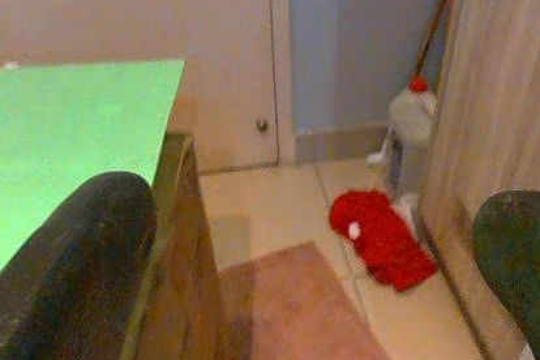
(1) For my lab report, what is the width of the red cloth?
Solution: 11.0 cm.
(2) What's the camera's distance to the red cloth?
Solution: 100.2 cm.
